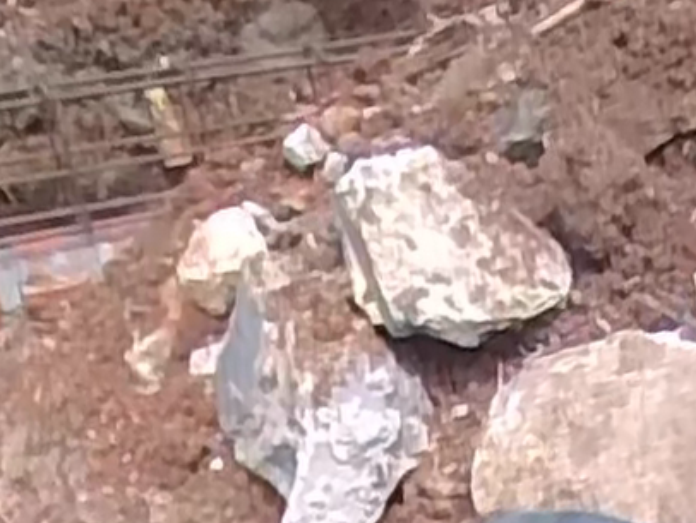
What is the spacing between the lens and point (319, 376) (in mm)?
911

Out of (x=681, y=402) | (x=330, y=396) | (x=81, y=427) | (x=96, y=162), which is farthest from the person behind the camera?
(x=96, y=162)

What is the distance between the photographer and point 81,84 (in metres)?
1.586

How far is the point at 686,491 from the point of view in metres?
0.781

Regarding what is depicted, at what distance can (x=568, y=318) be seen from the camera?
94.2cm

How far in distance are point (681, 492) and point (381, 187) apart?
315 millimetres

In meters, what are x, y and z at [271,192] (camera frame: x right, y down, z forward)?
(-0.073, -0.066, 1.222)

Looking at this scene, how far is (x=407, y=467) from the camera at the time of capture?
93.6 centimetres

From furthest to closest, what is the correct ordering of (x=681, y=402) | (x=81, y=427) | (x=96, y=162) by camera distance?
(x=96, y=162) → (x=81, y=427) → (x=681, y=402)

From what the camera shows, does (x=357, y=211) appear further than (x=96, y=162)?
No

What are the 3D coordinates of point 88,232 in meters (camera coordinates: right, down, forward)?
(-0.322, -0.037, 1.599)

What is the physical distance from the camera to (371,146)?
3.814ft

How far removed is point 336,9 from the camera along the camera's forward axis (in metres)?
1.742

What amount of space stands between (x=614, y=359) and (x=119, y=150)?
0.942m

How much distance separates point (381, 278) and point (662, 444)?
234 millimetres

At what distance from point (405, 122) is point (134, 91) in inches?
22.39

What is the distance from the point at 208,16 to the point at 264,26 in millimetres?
78

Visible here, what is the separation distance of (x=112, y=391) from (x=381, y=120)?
1.134ft

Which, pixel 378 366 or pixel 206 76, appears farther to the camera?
pixel 206 76

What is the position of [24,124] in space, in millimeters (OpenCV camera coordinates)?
(-400, -171, 1590)

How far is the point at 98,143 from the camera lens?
161.3 cm

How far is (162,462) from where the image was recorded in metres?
1.045
